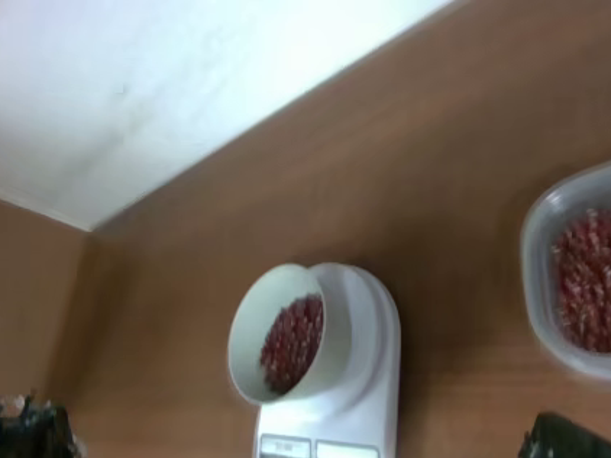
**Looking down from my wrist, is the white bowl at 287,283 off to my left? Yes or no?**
Yes

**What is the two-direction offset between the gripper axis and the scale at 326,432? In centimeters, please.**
1.7 cm to the right; 22.9 cm down

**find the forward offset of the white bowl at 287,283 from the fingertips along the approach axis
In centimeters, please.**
31.3 cm

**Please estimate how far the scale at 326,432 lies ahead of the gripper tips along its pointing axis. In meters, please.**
0.232 m

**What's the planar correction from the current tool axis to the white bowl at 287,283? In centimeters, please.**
1.8 cm to the left; 12.8 cm down

